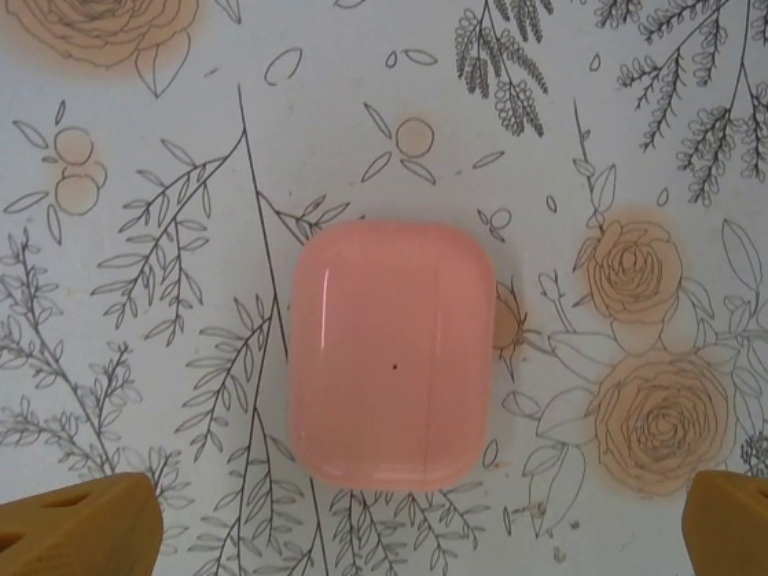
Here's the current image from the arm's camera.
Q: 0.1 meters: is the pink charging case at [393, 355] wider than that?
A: Nope.
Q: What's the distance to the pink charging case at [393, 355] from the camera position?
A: The pink charging case at [393, 355] sits 11.2 centimeters from the camera.
